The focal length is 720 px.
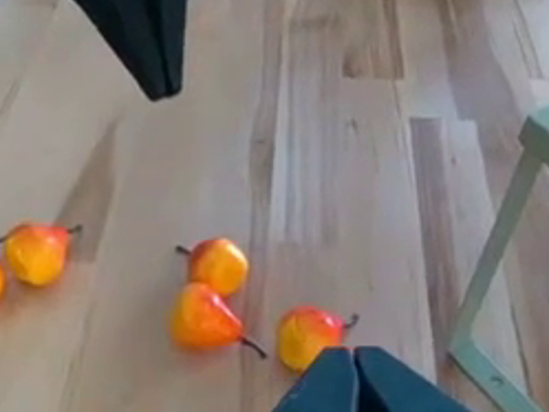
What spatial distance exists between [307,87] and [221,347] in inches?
8.46

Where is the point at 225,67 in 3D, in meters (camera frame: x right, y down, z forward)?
(-0.034, -0.098, 0.514)

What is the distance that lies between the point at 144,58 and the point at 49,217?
18.7 cm

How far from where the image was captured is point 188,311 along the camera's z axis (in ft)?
1.132

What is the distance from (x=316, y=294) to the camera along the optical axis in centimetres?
38.1

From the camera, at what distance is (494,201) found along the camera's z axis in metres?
0.428

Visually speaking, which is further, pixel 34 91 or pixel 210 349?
pixel 34 91

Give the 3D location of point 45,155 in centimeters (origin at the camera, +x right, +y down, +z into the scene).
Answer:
(-14.2, -3.1, 45.0)

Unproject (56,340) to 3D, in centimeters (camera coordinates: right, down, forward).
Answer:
(-11.0, 6.8, 35.9)

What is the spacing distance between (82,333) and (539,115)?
24.1 centimetres

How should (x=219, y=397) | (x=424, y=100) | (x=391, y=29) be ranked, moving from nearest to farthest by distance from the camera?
(x=219, y=397)
(x=424, y=100)
(x=391, y=29)

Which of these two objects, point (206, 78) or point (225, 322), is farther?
point (206, 78)

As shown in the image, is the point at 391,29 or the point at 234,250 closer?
the point at 234,250

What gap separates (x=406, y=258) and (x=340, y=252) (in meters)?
0.037

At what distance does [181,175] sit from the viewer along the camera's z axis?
43.9 cm

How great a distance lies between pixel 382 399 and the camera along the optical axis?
8.3 centimetres

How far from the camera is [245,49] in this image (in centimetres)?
52.8

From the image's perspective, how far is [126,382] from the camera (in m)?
0.344

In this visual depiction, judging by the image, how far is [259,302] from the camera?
376 millimetres

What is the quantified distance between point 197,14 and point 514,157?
263 mm

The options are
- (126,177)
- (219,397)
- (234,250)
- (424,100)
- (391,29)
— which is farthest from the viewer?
(391,29)

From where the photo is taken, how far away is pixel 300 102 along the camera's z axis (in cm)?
48.8
